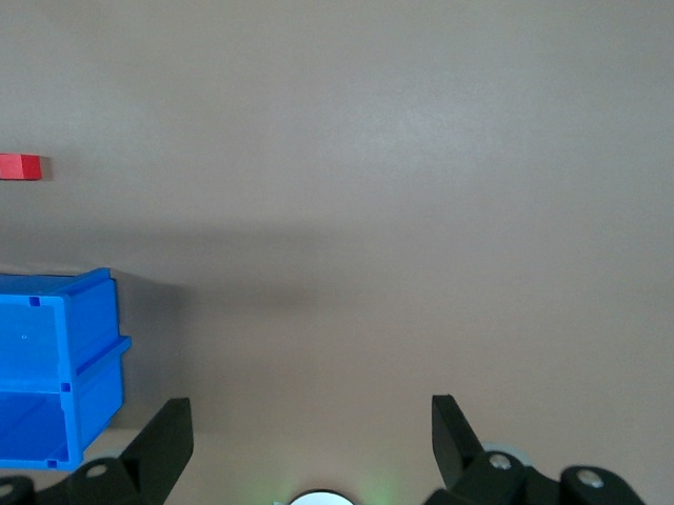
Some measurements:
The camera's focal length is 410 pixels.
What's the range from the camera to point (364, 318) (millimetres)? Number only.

652

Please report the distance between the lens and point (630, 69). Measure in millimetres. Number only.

562

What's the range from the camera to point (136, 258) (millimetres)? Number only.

648

